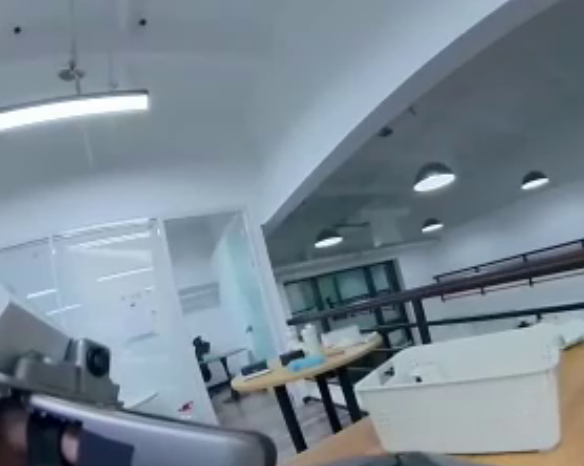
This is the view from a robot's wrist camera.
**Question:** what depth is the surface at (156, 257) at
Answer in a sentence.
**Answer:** The depth of the surface at (156, 257) is 3.37 metres.

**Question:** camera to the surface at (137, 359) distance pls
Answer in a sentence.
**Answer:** The distance from the camera to the surface at (137, 359) is 2.90 metres.

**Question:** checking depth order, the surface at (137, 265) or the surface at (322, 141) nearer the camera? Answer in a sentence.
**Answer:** Looking at the surface at (137, 265) and the surface at (322, 141), what sits nearer the lens is the surface at (322, 141).

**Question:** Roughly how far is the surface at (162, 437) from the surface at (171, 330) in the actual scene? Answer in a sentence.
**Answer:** The estimated distance from the surface at (171, 330) to the surface at (162, 437) is 3.35 metres.

